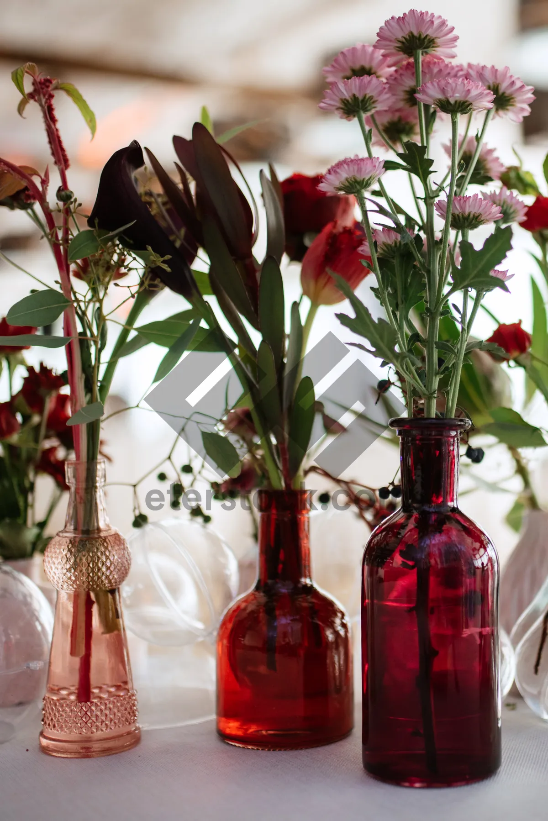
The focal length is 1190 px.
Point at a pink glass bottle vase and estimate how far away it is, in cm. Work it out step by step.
Position in the image: (87, 630)
Opposite edges: (87, 463), (90, 756)
Apparent size = √((90 - 87)² + (756 - 463)²) = 293 px
True size ≈ 16.4 cm
Depth = focal length × true size / apparent size = 1190 × 16.4 / 293 = 66.6 cm
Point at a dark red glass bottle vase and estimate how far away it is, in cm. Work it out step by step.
Position in the image: (430, 625)
Opposite edges: (428, 418), (433, 786)
Apparent size = √((433 - 428)² + (786 - 418)²) = 368 px
True size ≈ 18.8 cm
Depth = focal length × true size / apparent size = 1190 × 18.8 / 368 = 60.8 cm
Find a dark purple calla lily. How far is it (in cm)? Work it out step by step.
Position in the image: (139, 214)
Opposite edges: (106, 165), (187, 298)
Apparent size = √((187 - 106)² + (298 - 165)²) = 156 px
True size ≈ 8.8 cm
Depth = focal length × true size / apparent size = 1190 × 8.8 / 156 = 67.1 cm
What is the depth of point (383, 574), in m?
0.615
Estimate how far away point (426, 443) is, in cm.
62.2
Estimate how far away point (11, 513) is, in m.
0.820
